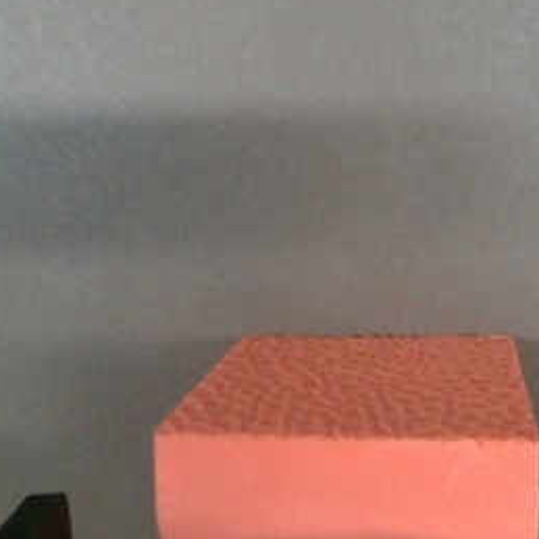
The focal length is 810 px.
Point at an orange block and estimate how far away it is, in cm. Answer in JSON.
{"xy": [346, 479], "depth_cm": 11.4}
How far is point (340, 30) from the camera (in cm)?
16.8
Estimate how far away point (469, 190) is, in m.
0.170
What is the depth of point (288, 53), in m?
0.170
